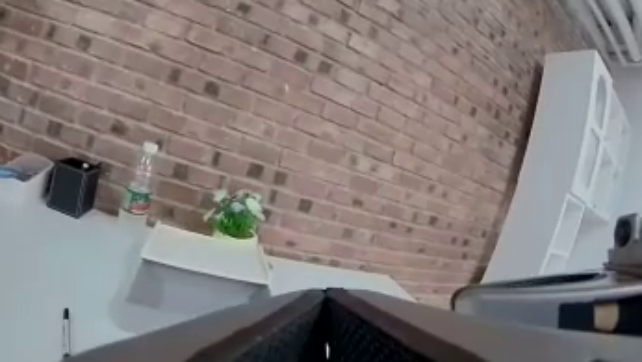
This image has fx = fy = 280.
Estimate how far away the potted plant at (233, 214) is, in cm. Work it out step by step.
True size ≈ 13.4 cm
Endpoints: (209, 211), (264, 218)
Size in pixels = √((264 - 209)² + (218 - 211)²) = 55 px
Distance from the camera = focal length × true size / size in pixels = 280 × 13.4 / 55 = 68.2 cm
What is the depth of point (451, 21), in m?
0.980
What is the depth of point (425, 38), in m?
0.943
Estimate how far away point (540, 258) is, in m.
0.913
